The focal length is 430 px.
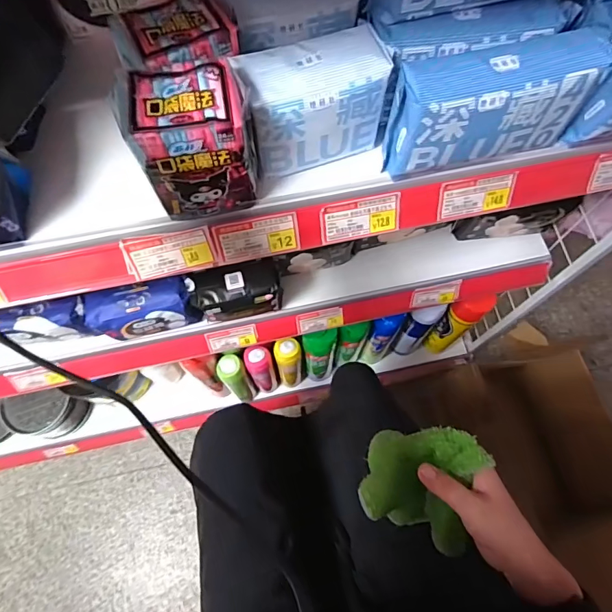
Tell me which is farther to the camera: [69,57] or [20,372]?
[20,372]

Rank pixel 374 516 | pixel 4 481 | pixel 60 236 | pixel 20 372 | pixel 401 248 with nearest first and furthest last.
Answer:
pixel 60 236 → pixel 374 516 → pixel 20 372 → pixel 401 248 → pixel 4 481

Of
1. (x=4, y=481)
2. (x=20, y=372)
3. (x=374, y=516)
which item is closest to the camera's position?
(x=374, y=516)

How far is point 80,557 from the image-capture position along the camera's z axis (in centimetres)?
94.2

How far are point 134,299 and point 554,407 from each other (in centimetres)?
92.3

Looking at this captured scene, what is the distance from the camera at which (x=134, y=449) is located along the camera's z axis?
1018 mm

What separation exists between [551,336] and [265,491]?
932 millimetres

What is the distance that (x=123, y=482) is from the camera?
99.4cm

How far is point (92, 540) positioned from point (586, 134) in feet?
3.756

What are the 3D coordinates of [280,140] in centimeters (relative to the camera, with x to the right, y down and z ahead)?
(-2.0, -12.8, 33.3)

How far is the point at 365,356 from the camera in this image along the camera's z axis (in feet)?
3.180

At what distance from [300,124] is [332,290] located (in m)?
0.347

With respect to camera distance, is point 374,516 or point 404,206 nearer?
point 404,206

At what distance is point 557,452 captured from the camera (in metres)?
0.979

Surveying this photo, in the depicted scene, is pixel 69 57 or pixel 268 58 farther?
pixel 69 57

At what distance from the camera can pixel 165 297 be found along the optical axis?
529 mm

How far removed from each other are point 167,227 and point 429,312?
1.829ft

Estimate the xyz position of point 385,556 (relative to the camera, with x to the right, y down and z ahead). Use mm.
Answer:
(97, 306, 524)

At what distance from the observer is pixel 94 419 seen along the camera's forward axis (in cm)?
94.5

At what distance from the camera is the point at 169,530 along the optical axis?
0.965m

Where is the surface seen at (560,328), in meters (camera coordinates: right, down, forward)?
(0.683, 0.060, 1.148)

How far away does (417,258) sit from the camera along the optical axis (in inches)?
27.66

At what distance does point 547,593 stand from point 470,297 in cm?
47.9
